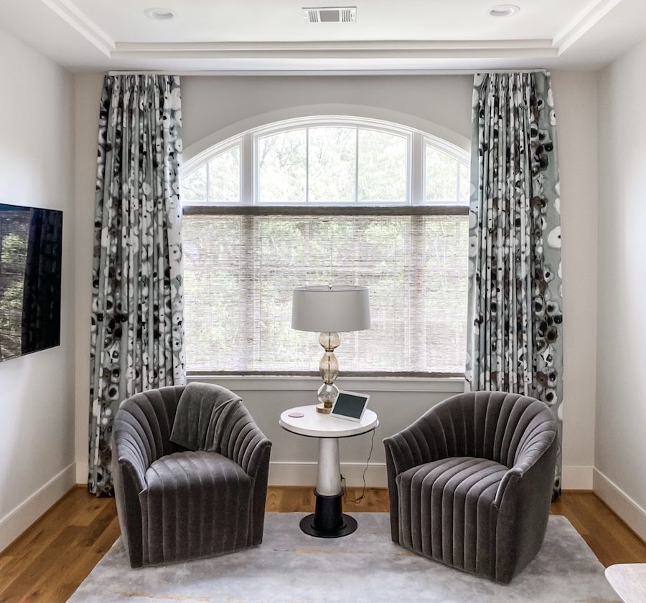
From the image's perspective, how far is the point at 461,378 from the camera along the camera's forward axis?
4004mm

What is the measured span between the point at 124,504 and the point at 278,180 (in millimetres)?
2202

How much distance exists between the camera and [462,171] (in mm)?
4008

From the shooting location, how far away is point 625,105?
346 cm

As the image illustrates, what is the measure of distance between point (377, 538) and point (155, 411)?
140cm

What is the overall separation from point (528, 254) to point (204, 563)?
101 inches

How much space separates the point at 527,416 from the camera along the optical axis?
125 inches

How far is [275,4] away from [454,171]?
164 cm

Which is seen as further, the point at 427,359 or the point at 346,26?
the point at 427,359

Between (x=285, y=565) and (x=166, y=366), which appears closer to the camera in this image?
(x=285, y=565)

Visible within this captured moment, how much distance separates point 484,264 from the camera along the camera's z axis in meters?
3.79

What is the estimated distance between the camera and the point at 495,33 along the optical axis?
3.35m

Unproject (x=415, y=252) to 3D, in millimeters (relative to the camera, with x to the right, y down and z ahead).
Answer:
(603, -324, 3994)

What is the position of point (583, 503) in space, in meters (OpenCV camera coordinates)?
(1.61, 1.25, 3.77)

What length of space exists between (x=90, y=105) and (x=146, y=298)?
1.30m

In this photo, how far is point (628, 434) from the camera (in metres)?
3.49

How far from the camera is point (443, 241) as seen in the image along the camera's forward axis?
13.1 feet

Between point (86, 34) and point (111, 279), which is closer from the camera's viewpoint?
point (86, 34)

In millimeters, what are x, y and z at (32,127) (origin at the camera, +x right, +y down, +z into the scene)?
(-1610, -963, 3385)

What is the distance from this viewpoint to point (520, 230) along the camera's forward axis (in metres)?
3.78

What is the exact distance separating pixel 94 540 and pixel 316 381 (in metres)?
1.58
